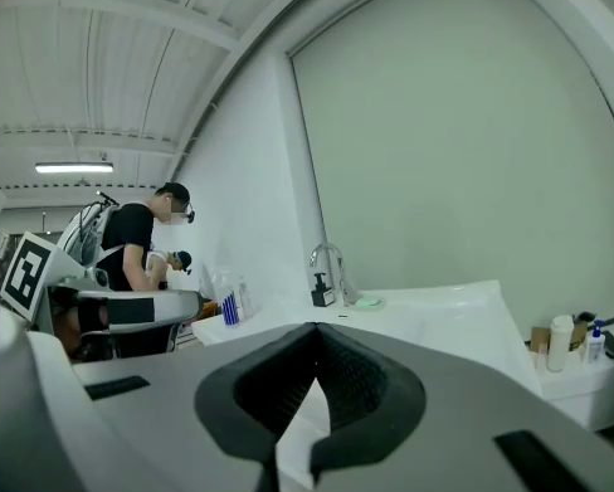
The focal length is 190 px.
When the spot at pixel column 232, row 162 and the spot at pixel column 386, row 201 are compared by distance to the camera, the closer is the spot at pixel column 386, row 201.
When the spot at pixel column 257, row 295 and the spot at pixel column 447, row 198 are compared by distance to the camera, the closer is the spot at pixel column 447, row 198.
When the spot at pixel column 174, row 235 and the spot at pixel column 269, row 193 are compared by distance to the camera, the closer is the spot at pixel column 269, row 193.
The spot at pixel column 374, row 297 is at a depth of 25.5 inches.
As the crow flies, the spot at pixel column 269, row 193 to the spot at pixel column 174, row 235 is 114.7 inches.
